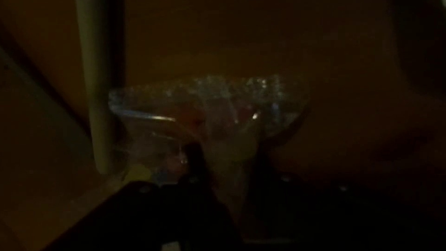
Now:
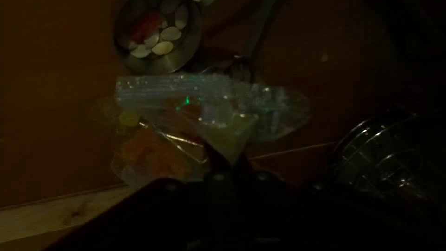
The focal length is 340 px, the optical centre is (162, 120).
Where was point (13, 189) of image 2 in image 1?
hidden
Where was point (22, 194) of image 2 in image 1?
hidden
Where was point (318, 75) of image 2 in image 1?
out of view
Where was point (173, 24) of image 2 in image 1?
out of view
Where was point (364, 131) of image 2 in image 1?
out of view
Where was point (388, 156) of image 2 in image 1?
out of view
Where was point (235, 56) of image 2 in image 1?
out of view
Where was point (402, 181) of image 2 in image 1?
out of view
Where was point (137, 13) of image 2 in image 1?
out of view
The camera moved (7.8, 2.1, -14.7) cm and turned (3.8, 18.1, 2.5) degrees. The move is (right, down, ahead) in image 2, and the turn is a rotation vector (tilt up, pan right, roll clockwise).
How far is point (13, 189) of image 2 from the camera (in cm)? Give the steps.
In image 1: hidden, so can't triangulate
Estimated depth ≈ 35.8 cm
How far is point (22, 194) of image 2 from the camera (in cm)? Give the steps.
In image 1: hidden, so can't triangulate
Estimated depth ≈ 36.4 cm
